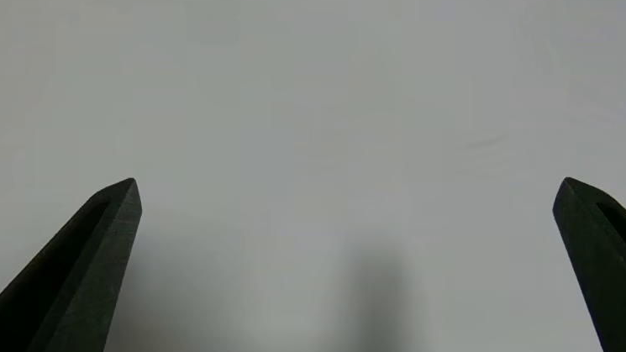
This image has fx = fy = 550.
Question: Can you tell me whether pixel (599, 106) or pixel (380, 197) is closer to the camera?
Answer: pixel (380, 197)

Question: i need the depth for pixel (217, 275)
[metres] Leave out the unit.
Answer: 0.198

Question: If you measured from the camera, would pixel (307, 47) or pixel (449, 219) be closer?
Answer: pixel (449, 219)

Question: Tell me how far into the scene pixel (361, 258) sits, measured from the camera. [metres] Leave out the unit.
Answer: 0.210

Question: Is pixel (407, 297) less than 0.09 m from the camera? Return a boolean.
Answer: false

